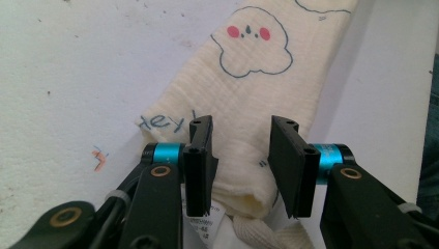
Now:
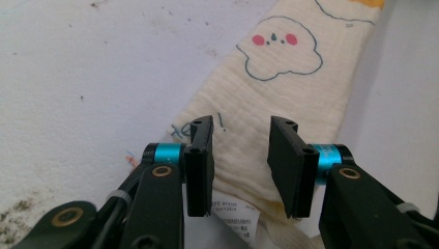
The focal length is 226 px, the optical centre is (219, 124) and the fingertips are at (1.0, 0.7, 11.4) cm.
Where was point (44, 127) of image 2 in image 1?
[6, 123]
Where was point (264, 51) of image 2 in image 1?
[238, 44]
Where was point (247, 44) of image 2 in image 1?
[223, 35]
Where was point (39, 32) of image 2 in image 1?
[6, 27]
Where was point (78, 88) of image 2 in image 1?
[45, 83]
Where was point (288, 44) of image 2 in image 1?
[261, 38]
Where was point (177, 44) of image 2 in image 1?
[151, 36]
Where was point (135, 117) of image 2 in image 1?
[103, 111]
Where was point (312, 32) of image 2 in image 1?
[284, 27]
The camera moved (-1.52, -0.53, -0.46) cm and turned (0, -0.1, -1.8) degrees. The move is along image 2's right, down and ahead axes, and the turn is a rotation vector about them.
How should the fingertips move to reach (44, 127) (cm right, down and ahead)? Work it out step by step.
In image 1: (6, 123)
Lens distortion: small
Without the rotation = (6, 123) rotated by (0, 0.1, 1.8) degrees = (7, 116)
Parallax in x = 7 - 44 = -37 px
Pixels from centre = 7 - 219 = -212 px
Depth = (focal length × move right - pixels from centre × move ahead) / parallax = (226 × (-1.52) - (-212) × (-0.46)) / (-37) = (-343.52 - 97.52) / (-37) = -441.04 / (-37) = 11.9 cm
Right of the camera ≈ -9.4 cm
Down from the camera ≈ 0.1 cm
From the fingertips = (right, down, depth) - fingertips = (-9.4, 0.1, 11.9) - (1.0, 0.7, 11.4) = (-10.4, -0.6, 0.5) cm
Between the fingers? no
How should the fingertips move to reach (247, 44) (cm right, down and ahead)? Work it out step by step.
In image 1: (223, 35)
Lens distortion: small
Without the rotation = (223, 35) rotated by (0, 0.1, 1.8) degrees = (226, 35)
Parallax in x = 226 - 247 = -21 px
Pixels from centre = 226 - 219 = 7 px
Depth = (focal length × move right - pixels from centre × move ahead) / parallax = (226 × (-1.52) - 7 × (-0.46)) / (-21) = (-343.52 - (-3.22)) / (-21) = -340.3 / (-21) = 16.2 cm
Right of the camera = (x - centre x) × depth / focal length = (247 - 219) × 16.2 / 226 = 2.0 cm
Down from the camera = (y - centre y) × depth / focal length = (44 - 124) × 16.2 / 226 = -5.7 cm
From the fingertips = (right, down, depth) - fingertips = (2.0, -5.7, 16.2) - (1.0, 0.7, 11.4) = (1.0, -6.4, 4.8) cm
Between the fingers? no
